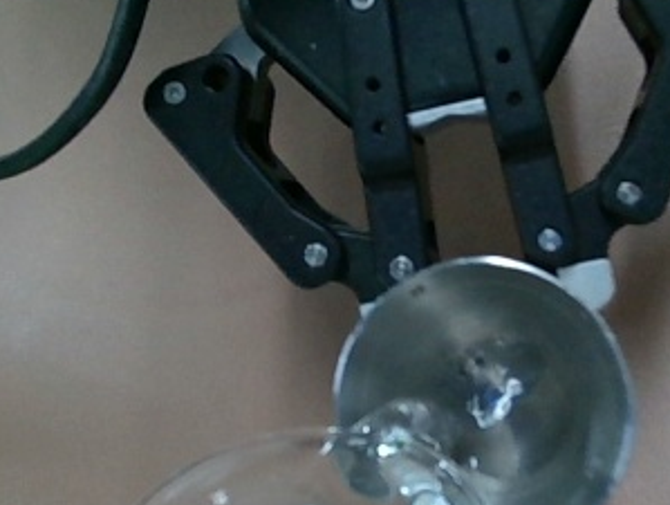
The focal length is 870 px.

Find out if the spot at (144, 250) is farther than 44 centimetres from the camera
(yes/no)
no
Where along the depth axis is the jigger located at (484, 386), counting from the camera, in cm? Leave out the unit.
14.7
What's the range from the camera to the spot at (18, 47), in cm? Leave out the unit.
41.3
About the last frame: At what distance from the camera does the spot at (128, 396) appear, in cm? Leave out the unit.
32.1
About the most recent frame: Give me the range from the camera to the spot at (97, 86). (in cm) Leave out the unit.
19.9
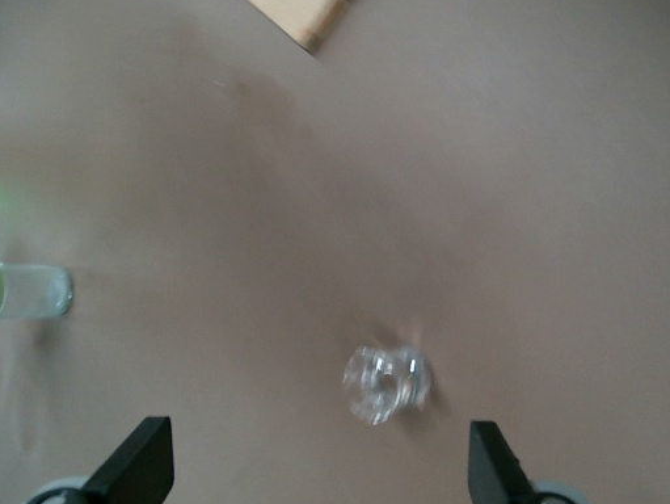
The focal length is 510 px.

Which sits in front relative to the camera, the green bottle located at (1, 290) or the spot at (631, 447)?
spot at (631, 447)
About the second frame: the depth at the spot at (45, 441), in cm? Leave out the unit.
71.3
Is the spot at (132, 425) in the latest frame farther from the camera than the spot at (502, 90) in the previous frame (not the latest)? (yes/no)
yes
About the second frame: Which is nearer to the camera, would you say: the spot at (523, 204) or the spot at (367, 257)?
spot at (523, 204)
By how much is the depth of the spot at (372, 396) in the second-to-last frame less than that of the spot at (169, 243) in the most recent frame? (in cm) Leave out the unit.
44.0
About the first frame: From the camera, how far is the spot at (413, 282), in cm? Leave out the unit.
14.1
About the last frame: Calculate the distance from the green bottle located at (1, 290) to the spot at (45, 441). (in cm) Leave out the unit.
22.6
